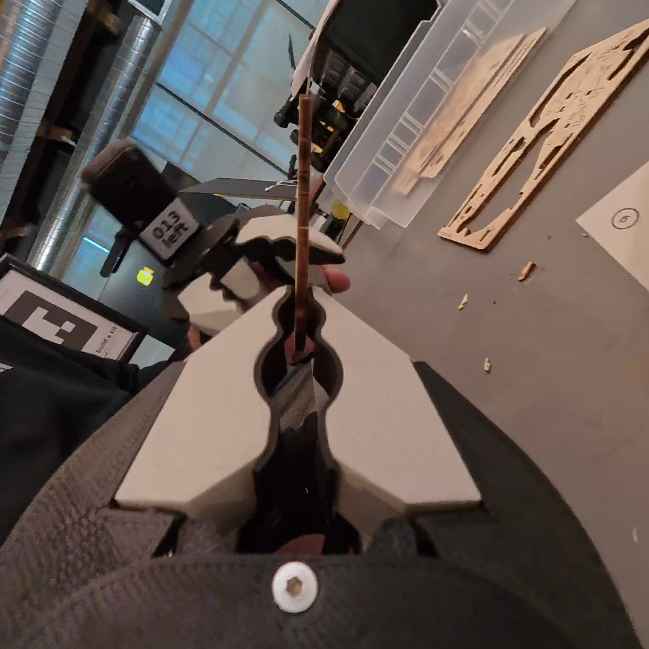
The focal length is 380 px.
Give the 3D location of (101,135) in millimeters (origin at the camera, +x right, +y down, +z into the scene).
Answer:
(-2369, -1992, 3825)

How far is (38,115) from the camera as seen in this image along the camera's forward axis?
2.800 meters

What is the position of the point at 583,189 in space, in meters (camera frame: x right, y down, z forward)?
(0.142, -0.075, 0.221)

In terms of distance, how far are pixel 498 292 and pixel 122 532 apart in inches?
9.01

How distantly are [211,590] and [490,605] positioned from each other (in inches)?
1.40

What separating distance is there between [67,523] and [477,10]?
48.2 cm

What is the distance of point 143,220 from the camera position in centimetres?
25.5

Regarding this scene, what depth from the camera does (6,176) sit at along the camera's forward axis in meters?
2.860

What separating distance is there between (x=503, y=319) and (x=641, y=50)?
0.599ft

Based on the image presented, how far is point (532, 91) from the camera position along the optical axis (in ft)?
1.151

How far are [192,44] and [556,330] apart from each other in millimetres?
5495

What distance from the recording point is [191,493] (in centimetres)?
6.3

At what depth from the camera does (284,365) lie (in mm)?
109

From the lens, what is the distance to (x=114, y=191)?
233 mm

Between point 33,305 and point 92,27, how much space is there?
4.064 m

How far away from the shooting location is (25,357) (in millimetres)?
290

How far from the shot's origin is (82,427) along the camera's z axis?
0.268 metres

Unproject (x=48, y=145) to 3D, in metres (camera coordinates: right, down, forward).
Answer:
(-2.948, -1.905, 3.820)
